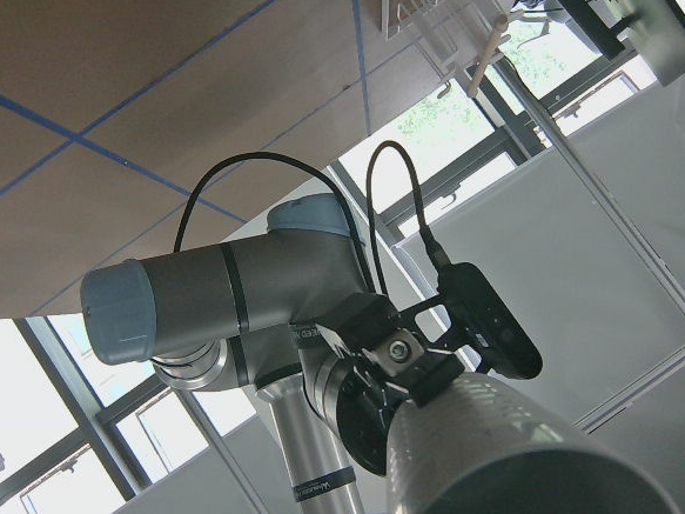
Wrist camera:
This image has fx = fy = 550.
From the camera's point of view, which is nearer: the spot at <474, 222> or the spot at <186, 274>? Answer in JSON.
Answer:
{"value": "spot at <186, 274>"}
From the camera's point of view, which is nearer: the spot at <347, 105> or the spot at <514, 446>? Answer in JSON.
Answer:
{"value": "spot at <514, 446>"}
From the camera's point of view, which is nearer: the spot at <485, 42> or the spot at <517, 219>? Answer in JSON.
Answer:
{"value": "spot at <485, 42>"}
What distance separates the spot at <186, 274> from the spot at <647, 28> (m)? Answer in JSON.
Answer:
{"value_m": 1.053}
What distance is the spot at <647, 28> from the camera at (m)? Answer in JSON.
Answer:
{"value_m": 1.048}
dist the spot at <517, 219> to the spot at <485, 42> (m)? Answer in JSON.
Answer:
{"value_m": 1.833}
